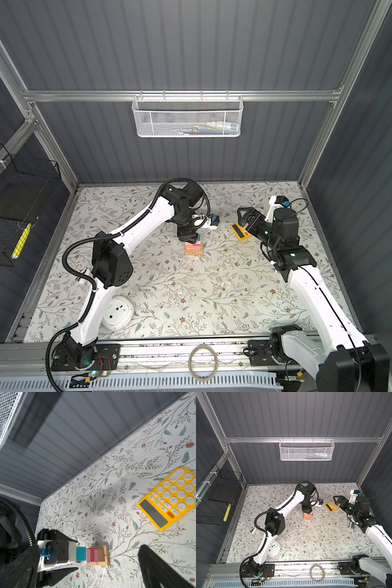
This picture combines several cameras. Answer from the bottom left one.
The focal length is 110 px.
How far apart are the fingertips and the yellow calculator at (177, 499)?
Looks like 25.6 cm.

